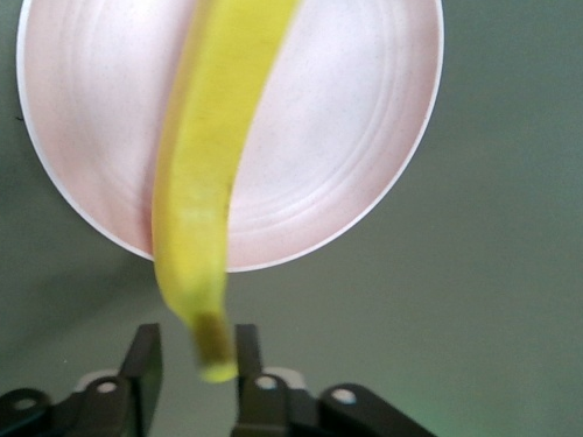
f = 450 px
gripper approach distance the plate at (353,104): 8 centimetres
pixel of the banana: (225,140)
